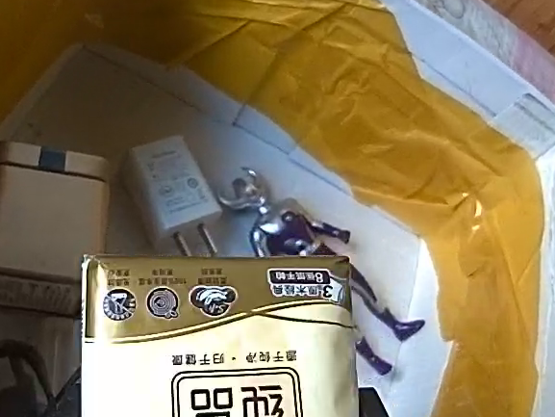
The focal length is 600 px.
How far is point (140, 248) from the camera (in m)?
0.259
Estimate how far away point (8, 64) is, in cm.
21.5
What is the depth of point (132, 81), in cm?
29.4
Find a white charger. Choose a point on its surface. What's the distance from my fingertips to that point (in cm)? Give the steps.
Where the fingertips would meet: at (218, 401), depth ~ 13.1 cm
White charger: at (165, 184), depth ~ 25.5 cm
Forward = object depth - fingertip depth = 25.5 - 13.1 = 12.4 cm
Right of the fingertips ~ -2.3 cm
Down from the fingertips ~ -6.1 cm
Straight-line distance = sqrt(forward**2 + right**2 + down**2) = sqrt(12.4**2 + (-2.3)**2 + (-6.1)**2) = 14.0 cm
